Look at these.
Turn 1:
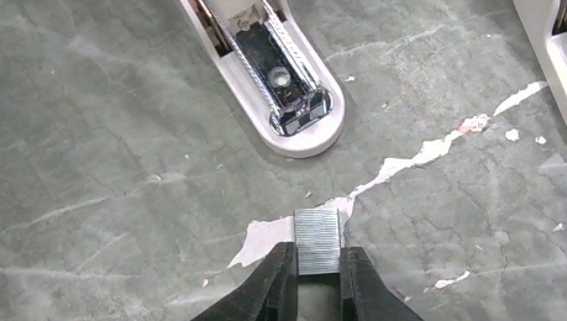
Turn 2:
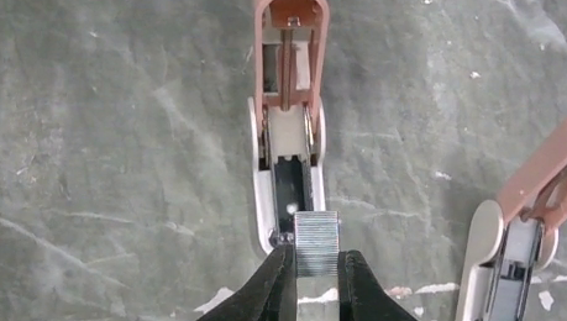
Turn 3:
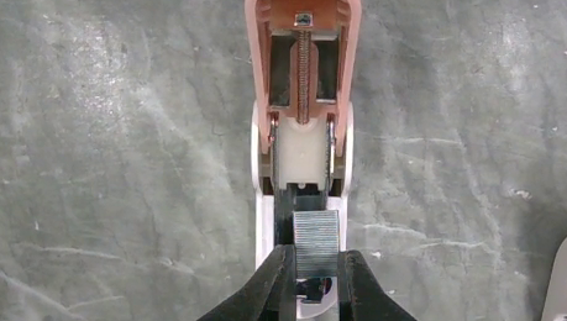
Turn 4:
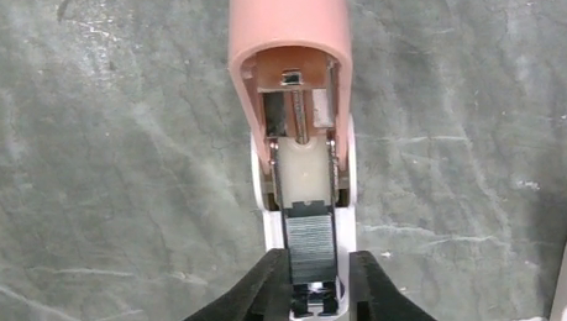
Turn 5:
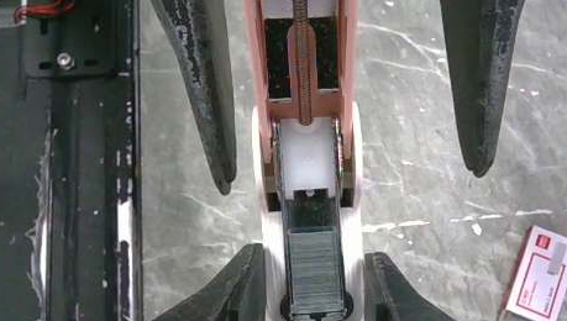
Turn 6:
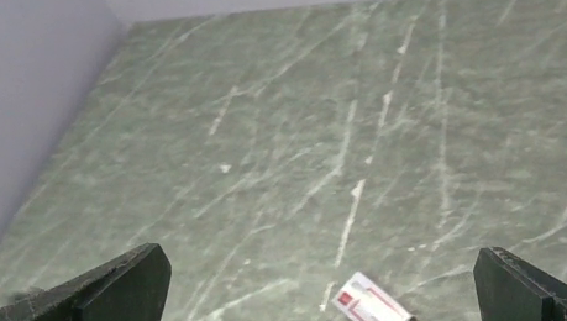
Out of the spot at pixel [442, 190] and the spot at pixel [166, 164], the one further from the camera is the spot at pixel [166, 164].
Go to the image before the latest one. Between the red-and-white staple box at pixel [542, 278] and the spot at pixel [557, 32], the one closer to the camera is the red-and-white staple box at pixel [542, 278].
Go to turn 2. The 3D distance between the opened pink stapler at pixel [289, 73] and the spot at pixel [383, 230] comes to 8.0 centimetres.
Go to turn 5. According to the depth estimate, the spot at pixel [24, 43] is 45.6 centimetres from the camera.
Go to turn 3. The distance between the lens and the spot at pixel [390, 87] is 16.5 centimetres.
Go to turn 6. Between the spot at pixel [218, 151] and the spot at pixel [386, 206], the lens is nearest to the spot at pixel [386, 206].
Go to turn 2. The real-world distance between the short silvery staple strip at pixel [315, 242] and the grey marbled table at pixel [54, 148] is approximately 11.9 centimetres.
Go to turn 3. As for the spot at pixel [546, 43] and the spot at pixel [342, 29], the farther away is the spot at pixel [546, 43].
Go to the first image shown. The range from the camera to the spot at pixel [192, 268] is 15.6 centimetres.
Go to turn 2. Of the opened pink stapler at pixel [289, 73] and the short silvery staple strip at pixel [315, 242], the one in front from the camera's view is the short silvery staple strip.
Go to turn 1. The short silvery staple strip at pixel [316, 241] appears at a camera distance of 15.2 centimetres.
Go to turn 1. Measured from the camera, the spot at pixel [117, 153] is 16.8 centimetres away.
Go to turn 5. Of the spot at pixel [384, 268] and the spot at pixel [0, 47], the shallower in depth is the spot at pixel [384, 268].
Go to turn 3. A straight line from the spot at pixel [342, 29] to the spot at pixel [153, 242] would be 9.4 centimetres long.
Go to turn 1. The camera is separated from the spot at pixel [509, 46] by 16.5 centimetres.
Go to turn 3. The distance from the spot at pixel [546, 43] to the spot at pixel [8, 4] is 16.4 centimetres.
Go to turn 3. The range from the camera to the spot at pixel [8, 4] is 17.0 centimetres.
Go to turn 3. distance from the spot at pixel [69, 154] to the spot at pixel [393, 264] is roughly 10.6 centimetres
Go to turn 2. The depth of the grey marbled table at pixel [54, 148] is 21.5 centimetres.
